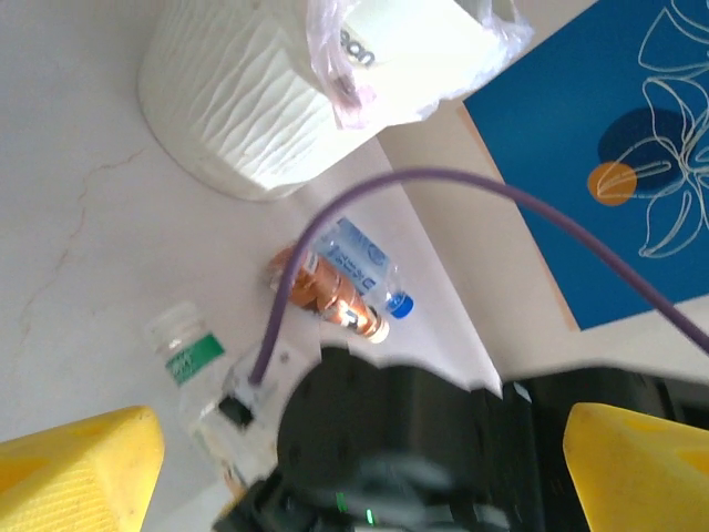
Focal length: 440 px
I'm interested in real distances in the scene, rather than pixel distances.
measured distance the spot at (574,507) to the spot at (343,386) = 9.7 cm
the spot at (343,386) range from camera = 17.0 cm
true distance the spot at (562,145) to the spot at (191,411) = 60.9 cm
the spot at (418,284) or the spot at (598,380) in front = the spot at (598,380)
distance from the spot at (598,380) to the spot at (199,269) = 34.7 cm
proximity winner the spot at (562,145) vs the spot at (191,411) = the spot at (191,411)
